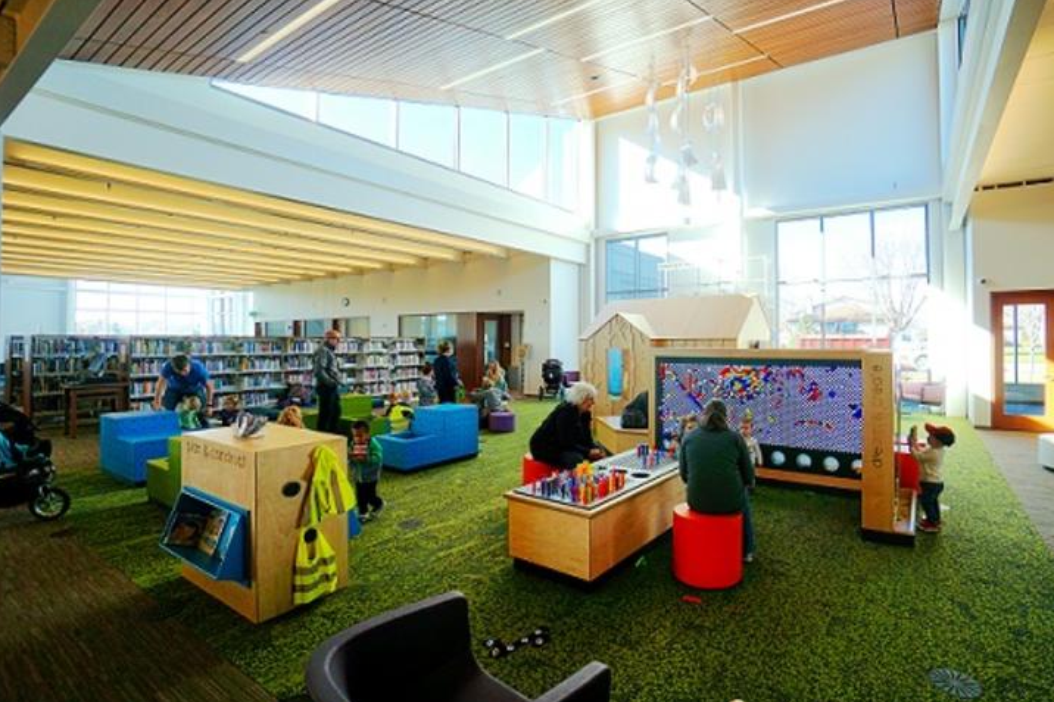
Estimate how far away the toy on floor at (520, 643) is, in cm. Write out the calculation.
Endpoints: (484, 650), (550, 635)
Actual size ≈ 35.6 cm
Size in pixels = sqrt((550 - 484)^2 + (650 - 635)^2) = 68 px
Focal length ≈ 520 px
Depth = focal length * actual size / size in pixels = 520 * 35.6 / 68 = 272.2 cm
